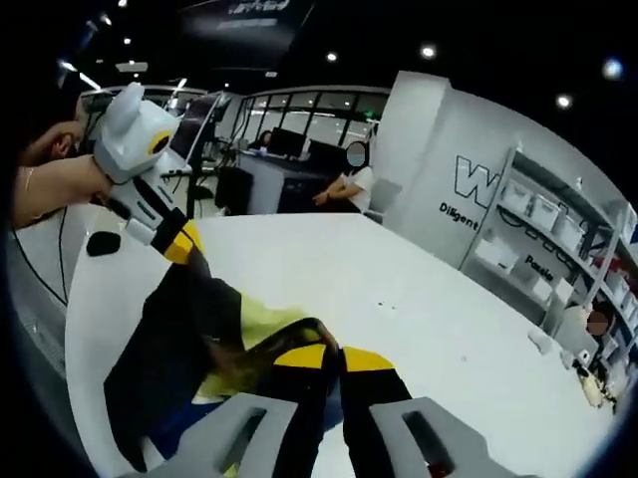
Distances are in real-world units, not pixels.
| point <342, 129> to point <280, 107> dist | 2187 mm |
| point <229, 367> to point <198, 100> dist | 810 mm |
| point <473, 371> to point <386, 248> dist | 538 mm |
